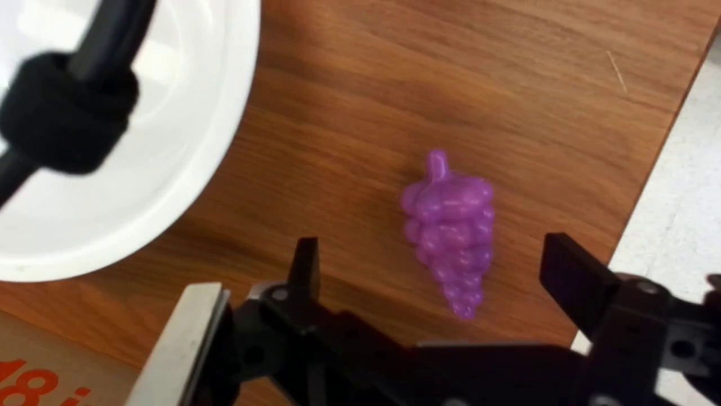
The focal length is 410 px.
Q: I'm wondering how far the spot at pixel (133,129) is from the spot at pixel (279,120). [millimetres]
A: It comes to 82mm.
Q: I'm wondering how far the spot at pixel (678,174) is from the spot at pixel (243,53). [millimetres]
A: It comes to 969mm.
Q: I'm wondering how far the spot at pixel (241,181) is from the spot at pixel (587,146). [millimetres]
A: It comes to 181mm.
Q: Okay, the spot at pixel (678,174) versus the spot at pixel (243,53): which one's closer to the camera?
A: the spot at pixel (243,53)
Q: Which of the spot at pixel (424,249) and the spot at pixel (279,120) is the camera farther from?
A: It would be the spot at pixel (279,120).
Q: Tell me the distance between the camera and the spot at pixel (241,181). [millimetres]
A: Approximately 230mm.
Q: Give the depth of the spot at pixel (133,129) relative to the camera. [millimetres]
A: Around 229mm.
